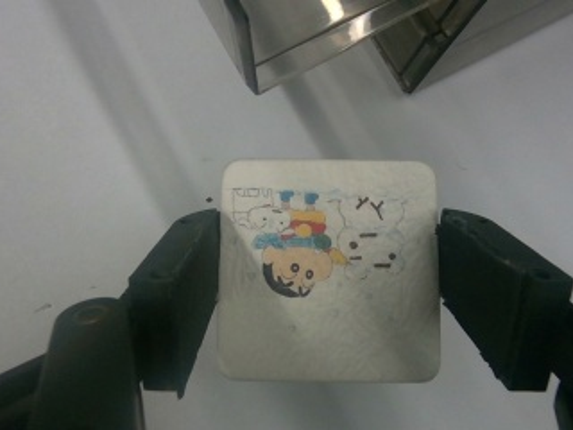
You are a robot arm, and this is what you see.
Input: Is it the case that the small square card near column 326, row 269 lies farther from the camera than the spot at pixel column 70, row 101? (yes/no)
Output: no
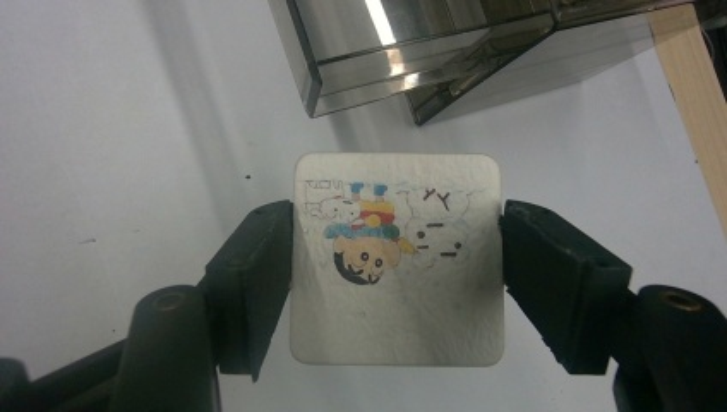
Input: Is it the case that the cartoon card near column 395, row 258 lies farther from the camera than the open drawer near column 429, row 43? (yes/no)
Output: no
